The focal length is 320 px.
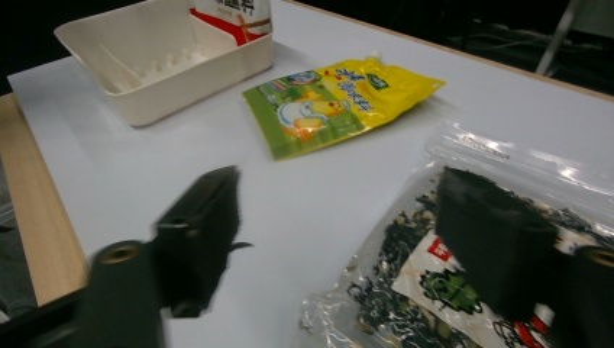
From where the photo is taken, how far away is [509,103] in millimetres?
355

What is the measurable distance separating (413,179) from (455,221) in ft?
0.691

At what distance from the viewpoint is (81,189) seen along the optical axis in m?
0.307

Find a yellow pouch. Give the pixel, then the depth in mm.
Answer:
(341, 99), 348 mm

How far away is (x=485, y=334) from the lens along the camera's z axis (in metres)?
0.161

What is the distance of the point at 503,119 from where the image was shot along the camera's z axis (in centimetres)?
33.7

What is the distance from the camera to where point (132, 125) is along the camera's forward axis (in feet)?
1.228

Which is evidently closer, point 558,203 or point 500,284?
point 500,284

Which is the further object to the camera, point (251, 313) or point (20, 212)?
point (20, 212)

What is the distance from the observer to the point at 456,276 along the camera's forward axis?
7.26 inches

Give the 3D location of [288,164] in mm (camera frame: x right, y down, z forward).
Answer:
(-17, -9, 311)

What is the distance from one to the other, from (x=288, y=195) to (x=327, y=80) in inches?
6.51

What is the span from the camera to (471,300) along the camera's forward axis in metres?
0.173

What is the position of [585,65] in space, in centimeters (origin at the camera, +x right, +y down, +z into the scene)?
(137.8, -53.0, 154.3)

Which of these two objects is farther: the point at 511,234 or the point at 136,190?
the point at 136,190

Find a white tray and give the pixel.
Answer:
(181,68)

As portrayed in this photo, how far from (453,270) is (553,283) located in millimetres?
133

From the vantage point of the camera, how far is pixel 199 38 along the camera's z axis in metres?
0.470

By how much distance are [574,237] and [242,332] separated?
234 mm
